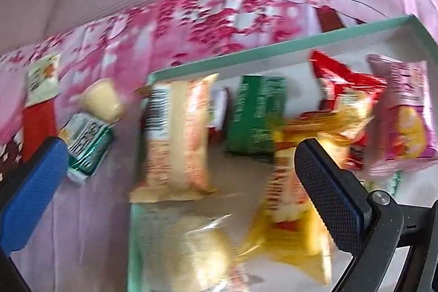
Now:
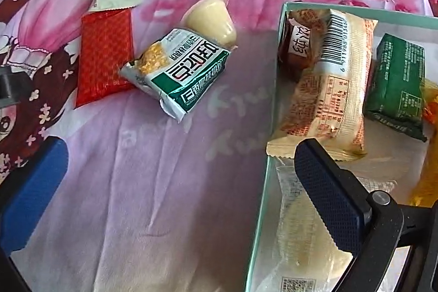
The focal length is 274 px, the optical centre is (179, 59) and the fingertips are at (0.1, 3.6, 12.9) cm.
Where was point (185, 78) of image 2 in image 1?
[80, 153]
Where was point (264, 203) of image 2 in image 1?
[134, 239]
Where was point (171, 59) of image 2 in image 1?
[73, 140]
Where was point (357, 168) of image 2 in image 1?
[202, 205]
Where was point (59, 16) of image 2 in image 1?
[8, 111]
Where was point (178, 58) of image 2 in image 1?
[76, 138]
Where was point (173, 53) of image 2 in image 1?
[74, 134]
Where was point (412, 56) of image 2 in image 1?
[269, 90]
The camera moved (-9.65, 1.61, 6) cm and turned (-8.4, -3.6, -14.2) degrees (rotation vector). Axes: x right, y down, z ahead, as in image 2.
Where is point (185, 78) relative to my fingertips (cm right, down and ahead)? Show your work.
In image 1: (80, 153)
Lens distortion: too large to triangulate
Depth ≈ 19.0 cm
Right of the camera = (x − centre x) × depth ÷ focal length = (185 − 179) × 19.0 ÷ 274 = 0.4 cm
Down from the camera = (y − centre y) × depth ÷ focal length = (78 − 59) × 19.0 ÷ 274 = 1.3 cm
Offset = (right, down, depth) − fingertips = (0.4, 1.3, 19.0) − (0.1, 3.6, 12.9) = (0.3, -2.3, 6.1) cm
Would the fingertips close on that exact spot? no
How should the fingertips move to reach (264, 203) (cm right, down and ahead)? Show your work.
In image 1: (134, 239)
Lens distortion: too large to triangulate
Depth ≈ 12.8 cm
Right of the camera ≈ 4.6 cm
Down from the camera ≈ 7.8 cm
Offset = (right, down, depth) − fingertips = (4.6, 7.8, 12.8) − (0.1, 3.6, 12.9) = (4.5, 4.2, -0.1) cm
Would the fingertips close on that exact spot? no
